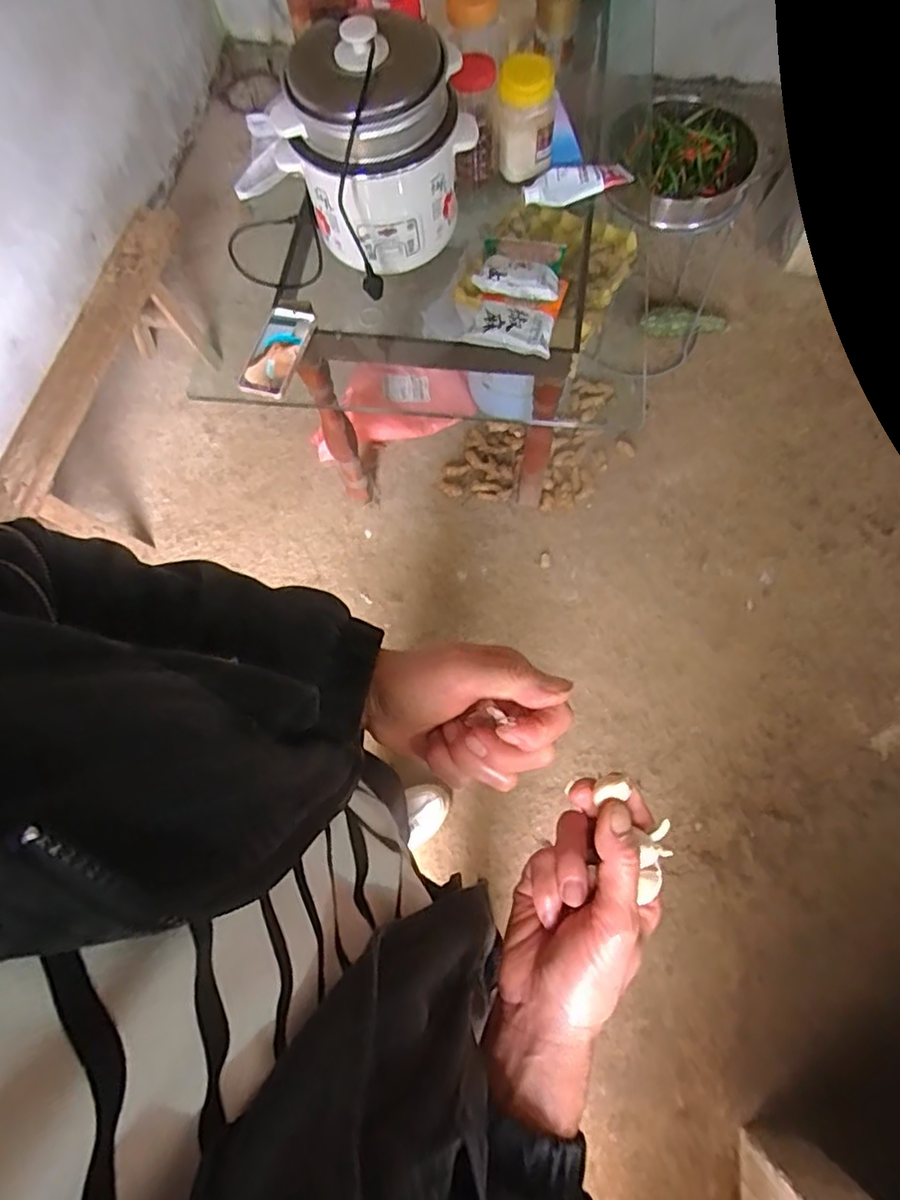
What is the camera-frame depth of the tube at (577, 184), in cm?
107.1
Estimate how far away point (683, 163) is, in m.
1.232
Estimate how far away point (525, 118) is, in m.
0.987
